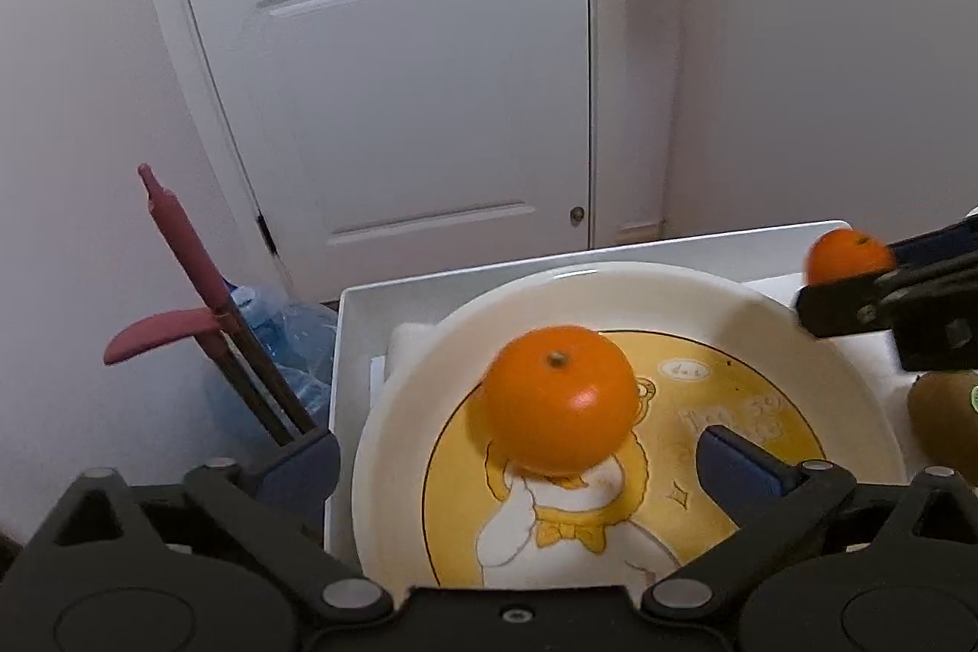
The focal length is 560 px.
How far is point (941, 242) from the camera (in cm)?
15.8
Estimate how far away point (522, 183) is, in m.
1.257
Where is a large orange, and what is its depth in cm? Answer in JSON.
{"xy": [560, 390], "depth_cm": 18.9}
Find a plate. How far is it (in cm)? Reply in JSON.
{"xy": [444, 512], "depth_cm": 19.9}
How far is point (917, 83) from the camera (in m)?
0.461
